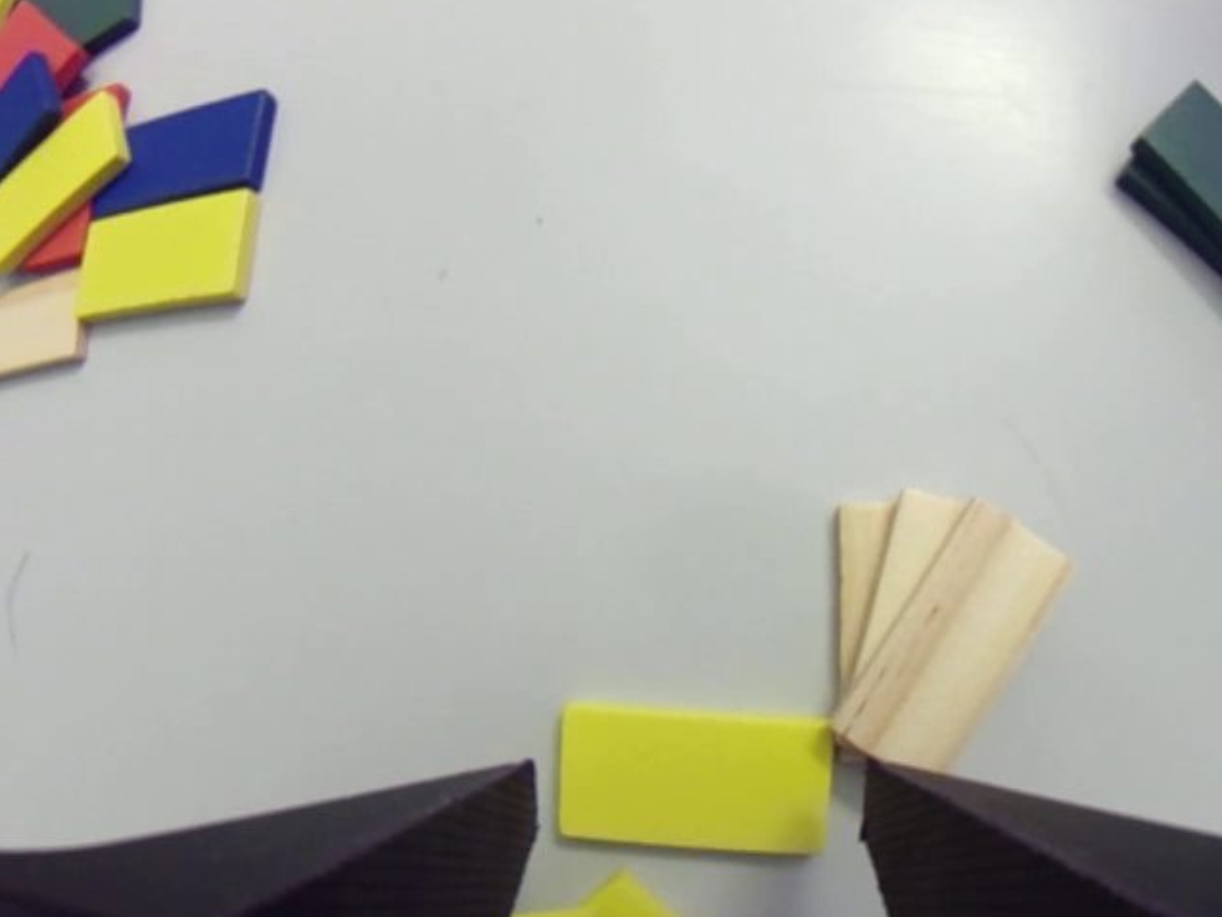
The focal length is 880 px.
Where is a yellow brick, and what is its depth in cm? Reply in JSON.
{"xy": [693, 779], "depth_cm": 13.2}
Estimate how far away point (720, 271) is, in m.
0.137
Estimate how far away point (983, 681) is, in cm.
12.1
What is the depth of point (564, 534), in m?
0.138
